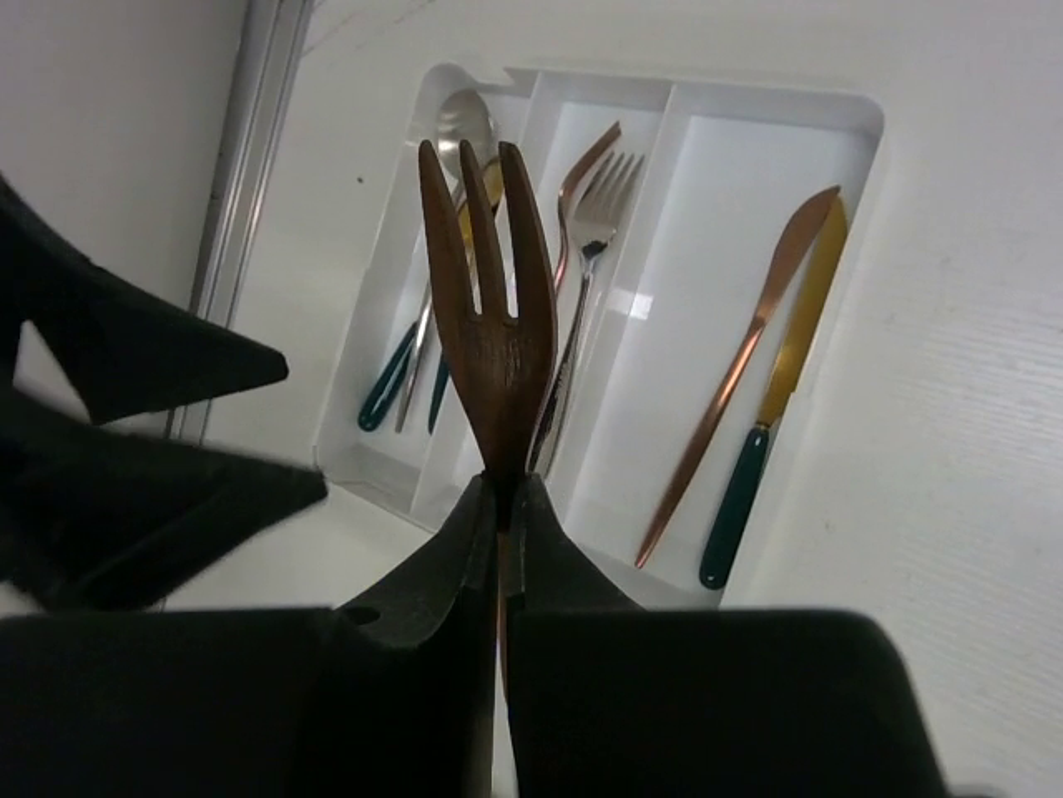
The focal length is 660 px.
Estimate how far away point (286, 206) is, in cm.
49.8
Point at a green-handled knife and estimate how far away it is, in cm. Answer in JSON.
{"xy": [739, 494], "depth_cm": 31.8}
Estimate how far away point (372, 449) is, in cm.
44.0
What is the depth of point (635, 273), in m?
0.36
